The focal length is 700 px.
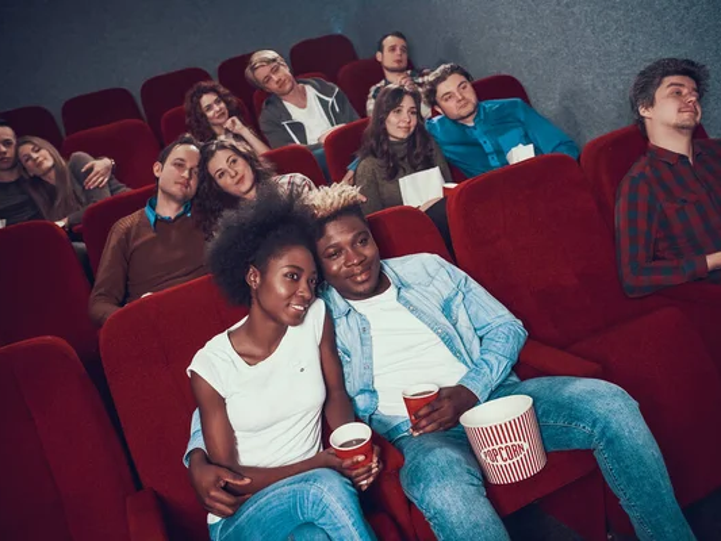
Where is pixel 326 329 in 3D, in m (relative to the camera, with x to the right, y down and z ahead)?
(-0.07, 0.13, 1.50)

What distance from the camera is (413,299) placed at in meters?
1.57

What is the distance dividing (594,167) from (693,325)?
55 centimetres

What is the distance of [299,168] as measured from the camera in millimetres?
2587

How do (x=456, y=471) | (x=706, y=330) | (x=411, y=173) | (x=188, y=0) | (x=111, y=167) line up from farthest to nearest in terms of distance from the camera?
(x=188, y=0)
(x=111, y=167)
(x=411, y=173)
(x=706, y=330)
(x=456, y=471)

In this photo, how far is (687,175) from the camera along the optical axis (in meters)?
1.90

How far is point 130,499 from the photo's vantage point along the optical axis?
1369 millimetres

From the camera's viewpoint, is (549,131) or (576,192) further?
(549,131)

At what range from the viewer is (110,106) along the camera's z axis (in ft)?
13.9

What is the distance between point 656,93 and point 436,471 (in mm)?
1286

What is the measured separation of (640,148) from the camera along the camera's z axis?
205cm

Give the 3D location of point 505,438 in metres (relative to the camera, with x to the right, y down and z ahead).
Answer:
(0.25, 0.29, 1.21)

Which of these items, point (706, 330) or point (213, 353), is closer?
point (213, 353)

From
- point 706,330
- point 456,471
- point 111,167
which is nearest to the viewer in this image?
point 456,471

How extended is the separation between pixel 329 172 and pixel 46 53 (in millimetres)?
2595

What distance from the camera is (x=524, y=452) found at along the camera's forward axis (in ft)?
4.02

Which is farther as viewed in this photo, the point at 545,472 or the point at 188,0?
the point at 188,0

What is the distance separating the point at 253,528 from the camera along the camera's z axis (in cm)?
123

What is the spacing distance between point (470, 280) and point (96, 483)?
919 millimetres

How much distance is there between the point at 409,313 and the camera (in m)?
1.56

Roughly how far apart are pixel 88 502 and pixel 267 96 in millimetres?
2887

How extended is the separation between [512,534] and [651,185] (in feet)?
3.22

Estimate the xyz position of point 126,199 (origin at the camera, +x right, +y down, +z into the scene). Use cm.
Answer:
(-80, -24, 239)
